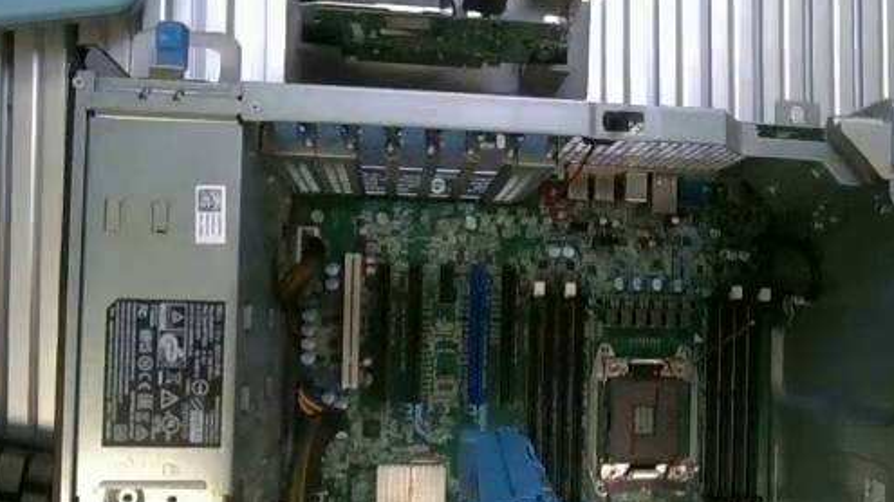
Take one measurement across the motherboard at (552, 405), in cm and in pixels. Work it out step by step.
Physical span ≈ 30.6 cm
Opposite edges: (307, 405), (761, 405)
Apparent span = 761 - 307 = 454 px
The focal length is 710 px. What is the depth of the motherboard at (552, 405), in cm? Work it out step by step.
Distance from the camera = focal length · physical span / apparent span = 710 · 30.6 / 454 = 47.9 cm
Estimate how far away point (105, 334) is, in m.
0.307
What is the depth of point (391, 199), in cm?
46.9
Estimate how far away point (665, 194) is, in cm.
45.9
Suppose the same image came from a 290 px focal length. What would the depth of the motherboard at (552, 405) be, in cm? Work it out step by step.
Distance from the camera = focal length · physical span / apparent span = 290 · 30.6 / 454 = 19.5 cm
